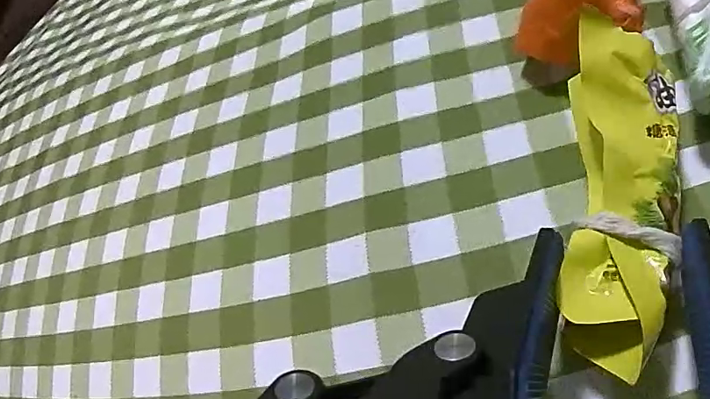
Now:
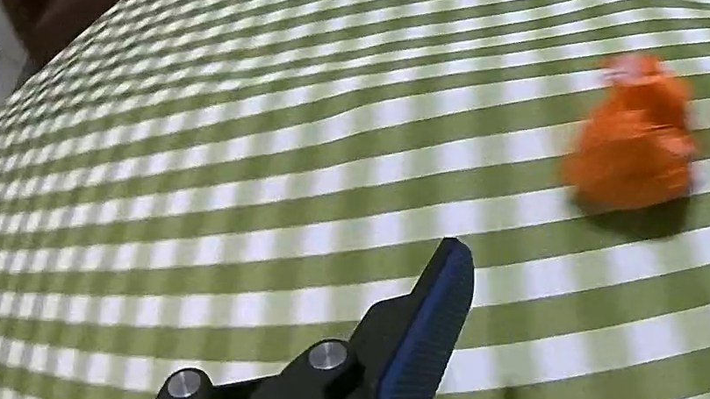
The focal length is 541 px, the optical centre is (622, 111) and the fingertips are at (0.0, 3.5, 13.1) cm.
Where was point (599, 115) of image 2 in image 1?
out of view
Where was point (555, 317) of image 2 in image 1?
[513, 178]
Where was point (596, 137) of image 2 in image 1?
[538, 1]
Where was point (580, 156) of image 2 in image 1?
[527, 21]
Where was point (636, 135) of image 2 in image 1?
out of view
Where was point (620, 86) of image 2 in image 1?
out of view
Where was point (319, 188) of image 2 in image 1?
[277, 98]
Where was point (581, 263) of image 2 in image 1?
[536, 127]
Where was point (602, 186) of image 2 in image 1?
[550, 49]
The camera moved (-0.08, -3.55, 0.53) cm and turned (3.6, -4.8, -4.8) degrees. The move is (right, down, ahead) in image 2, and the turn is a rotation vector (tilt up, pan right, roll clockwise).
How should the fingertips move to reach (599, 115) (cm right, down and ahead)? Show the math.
Same point in image 1: out of view, so can't triangulate
Depth by eye ≈ 17.5 cm
Right of the camera = (x - centre x) · depth / focal length = (599 - 622) · 17.5 / 541 = -0.7 cm
Down from the camera = (y - centre y) · depth / focal length = (115 - 111) · 17.5 / 541 = 0.1 cm
Offset = (right, down, depth) - fingertips = (-0.7, 0.1, 17.5) - (0.0, 3.5, 13.1) = (-0.7, -3.4, 4.4) cm
Between the fingers? no
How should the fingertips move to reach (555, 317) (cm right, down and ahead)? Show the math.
Same point in image 1: (513, 178)
Lens distortion: too large to triangulate
Depth by eye ≈ 15.9 cm
Right of the camera ≈ -2.1 cm
Down from the camera ≈ 6.4 cm
Offset = (right, down, depth) - fingertips = (-2.1, 6.4, 15.9) - (0.0, 3.5, 13.1) = (-2.1, 2.9, 2.8) cm
Between the fingers? no
